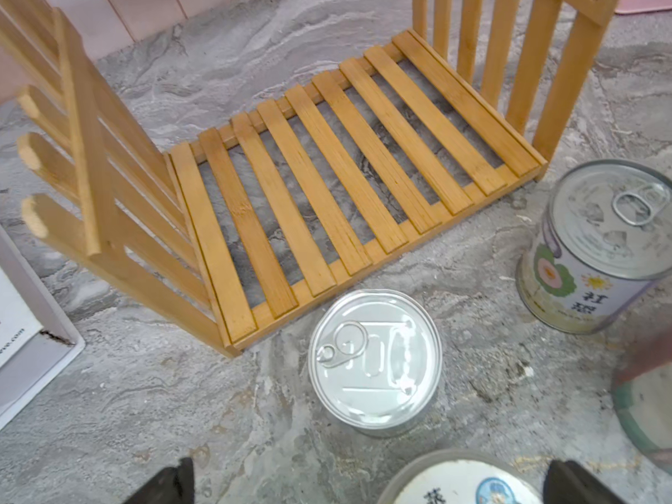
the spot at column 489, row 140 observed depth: 30.4cm
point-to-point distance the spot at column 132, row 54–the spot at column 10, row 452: 42.5cm
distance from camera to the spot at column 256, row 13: 49.4cm
